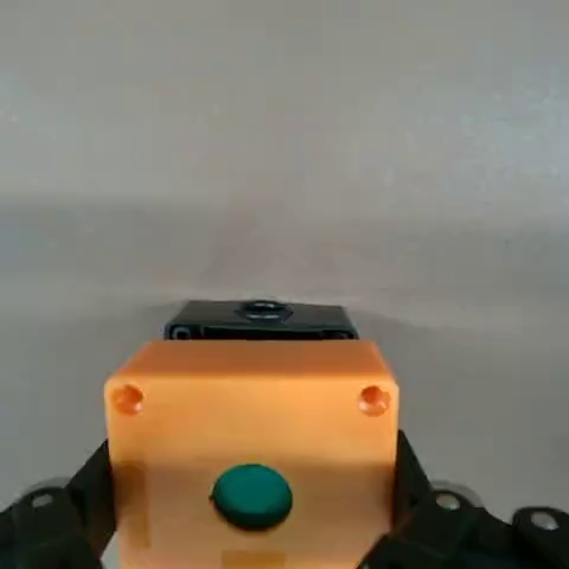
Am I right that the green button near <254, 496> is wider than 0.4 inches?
yes
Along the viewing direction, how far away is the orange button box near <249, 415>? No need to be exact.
12 centimetres
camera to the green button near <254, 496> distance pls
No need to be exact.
12 centimetres
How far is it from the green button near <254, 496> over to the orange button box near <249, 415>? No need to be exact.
2 centimetres
